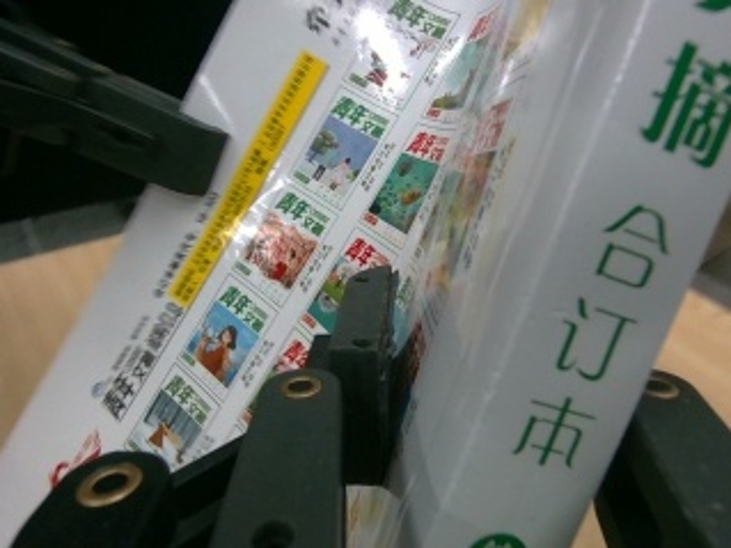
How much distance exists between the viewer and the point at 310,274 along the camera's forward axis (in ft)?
0.528

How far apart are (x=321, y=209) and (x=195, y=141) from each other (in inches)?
1.71

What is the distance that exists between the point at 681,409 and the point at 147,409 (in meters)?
0.165

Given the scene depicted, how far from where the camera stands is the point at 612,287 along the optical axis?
0.053 m

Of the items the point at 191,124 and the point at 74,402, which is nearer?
the point at 191,124

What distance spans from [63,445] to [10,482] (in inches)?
1.16

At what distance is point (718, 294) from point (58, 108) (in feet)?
5.163

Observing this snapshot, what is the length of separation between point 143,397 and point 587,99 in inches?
6.78

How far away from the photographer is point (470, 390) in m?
0.056

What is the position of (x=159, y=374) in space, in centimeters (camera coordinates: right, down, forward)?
(-7.0, 3.5, 17.6)

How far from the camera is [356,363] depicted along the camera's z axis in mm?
75

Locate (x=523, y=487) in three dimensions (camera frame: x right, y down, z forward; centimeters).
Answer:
(1.9, 2.5, 5.7)

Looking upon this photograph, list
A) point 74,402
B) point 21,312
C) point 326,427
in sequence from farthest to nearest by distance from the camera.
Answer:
point 21,312 → point 74,402 → point 326,427

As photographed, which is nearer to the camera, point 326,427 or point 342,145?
point 326,427

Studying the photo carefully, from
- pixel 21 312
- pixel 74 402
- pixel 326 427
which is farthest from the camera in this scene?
pixel 21 312

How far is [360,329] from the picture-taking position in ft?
0.267

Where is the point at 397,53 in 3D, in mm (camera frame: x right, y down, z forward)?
(11, -72, 162)

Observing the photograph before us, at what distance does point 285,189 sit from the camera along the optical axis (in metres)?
0.167

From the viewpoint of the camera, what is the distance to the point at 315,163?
0.543 feet

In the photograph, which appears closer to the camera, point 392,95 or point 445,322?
point 445,322

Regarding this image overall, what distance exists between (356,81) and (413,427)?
0.128 metres

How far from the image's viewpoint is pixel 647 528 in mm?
59

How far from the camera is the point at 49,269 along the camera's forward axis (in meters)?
0.353
